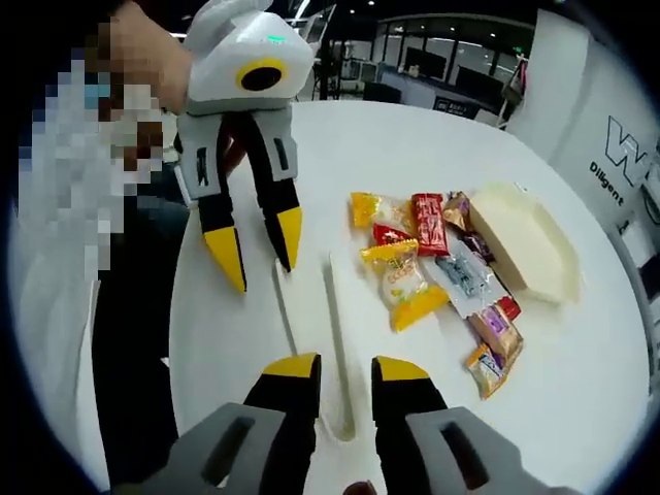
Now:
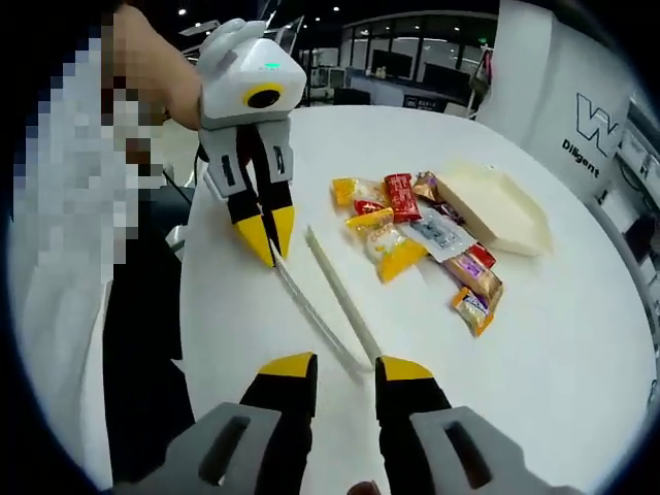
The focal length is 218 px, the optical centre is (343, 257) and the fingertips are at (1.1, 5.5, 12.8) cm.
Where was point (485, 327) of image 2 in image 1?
[495, 390]
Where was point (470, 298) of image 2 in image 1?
[487, 359]
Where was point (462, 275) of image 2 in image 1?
[484, 331]
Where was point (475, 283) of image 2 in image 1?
[496, 342]
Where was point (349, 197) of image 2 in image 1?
[368, 218]
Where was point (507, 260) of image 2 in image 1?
[532, 308]
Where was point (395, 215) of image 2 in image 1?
[420, 248]
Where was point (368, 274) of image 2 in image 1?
[379, 319]
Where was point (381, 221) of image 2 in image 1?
[402, 256]
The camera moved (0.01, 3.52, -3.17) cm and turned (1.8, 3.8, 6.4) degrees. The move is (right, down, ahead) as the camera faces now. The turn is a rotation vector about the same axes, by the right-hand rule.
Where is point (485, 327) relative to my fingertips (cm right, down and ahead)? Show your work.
In image 1: (495, 390)
Lens distortion: too large to triangulate
Estimated depth ≈ 15.5 cm
Right of the camera ≈ 12.4 cm
Down from the camera ≈ 6.2 cm
Offset = (right, down, depth) − fingertips = (12.4, 6.2, 15.5) − (1.1, 5.5, 12.8) = (11.3, 0.7, 2.7) cm
Between the fingers? no
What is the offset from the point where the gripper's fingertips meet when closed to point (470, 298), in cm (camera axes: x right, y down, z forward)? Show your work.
In image 1: (487, 359)
Lens distortion: too large to triangulate
Estimated depth ≈ 17.0 cm
Right of the camera ≈ 11.5 cm
Down from the camera ≈ 3.7 cm
Offset = (right, down, depth) − fingertips = (11.5, 3.7, 17.0) − (1.1, 5.5, 12.8) = (10.4, -1.8, 4.2) cm
Between the fingers? no
